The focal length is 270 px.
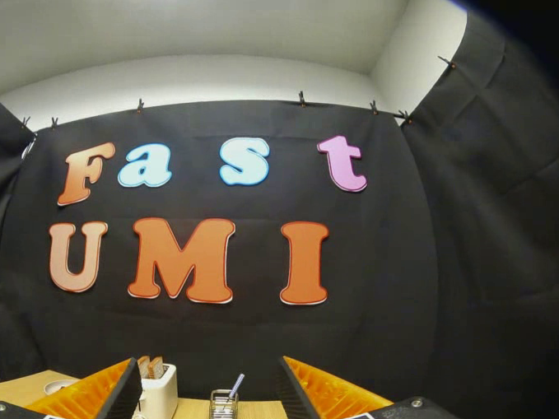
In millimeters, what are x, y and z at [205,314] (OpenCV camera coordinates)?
(-208, 351, 714)

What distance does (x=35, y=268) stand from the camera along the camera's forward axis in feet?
2.353

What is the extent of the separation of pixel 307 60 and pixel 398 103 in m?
0.912

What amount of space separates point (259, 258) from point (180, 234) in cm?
26.8

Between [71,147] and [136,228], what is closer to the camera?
[136,228]

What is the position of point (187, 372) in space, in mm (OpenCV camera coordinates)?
(-249, 553, 627)

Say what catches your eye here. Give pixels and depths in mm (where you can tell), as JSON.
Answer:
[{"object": "cup", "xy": [58, 386]}, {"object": "white toaster", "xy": [156, 395], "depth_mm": 403}, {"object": "small wire holder", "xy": [223, 407]}]

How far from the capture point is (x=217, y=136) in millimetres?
1038

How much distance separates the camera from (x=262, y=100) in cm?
118.5

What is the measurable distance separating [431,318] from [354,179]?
635 mm

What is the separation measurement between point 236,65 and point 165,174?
1596 mm

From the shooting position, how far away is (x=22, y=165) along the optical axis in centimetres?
95.1

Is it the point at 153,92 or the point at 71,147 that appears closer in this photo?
the point at 71,147

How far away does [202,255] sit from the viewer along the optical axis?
0.783 meters

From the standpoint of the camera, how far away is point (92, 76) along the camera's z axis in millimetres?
1749

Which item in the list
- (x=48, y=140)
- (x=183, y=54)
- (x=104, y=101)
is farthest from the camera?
(x=183, y=54)

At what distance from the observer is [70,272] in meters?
0.728

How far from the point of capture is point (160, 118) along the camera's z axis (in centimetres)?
109.4
